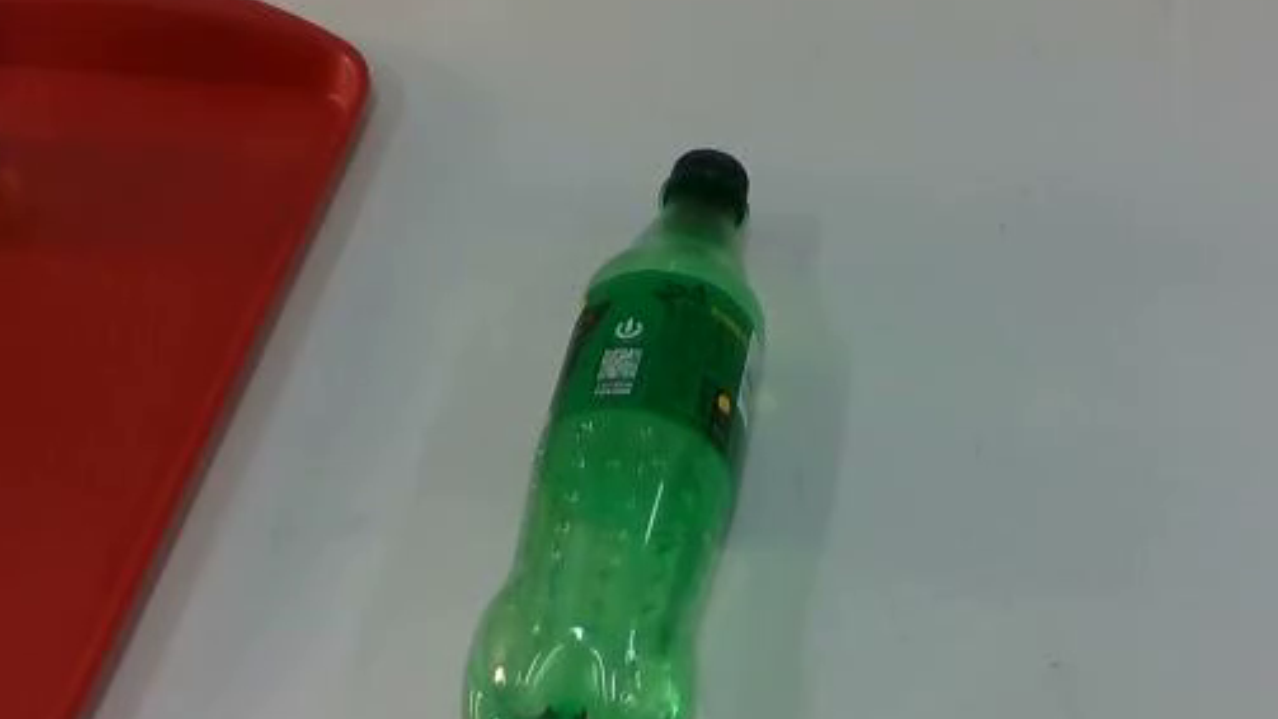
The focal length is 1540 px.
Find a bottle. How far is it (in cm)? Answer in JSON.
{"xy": [578, 682], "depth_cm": 40.9}
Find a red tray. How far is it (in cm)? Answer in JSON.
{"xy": [87, 308], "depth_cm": 56.6}
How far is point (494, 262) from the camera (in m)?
0.58
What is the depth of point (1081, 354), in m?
0.55
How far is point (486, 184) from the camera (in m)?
0.61
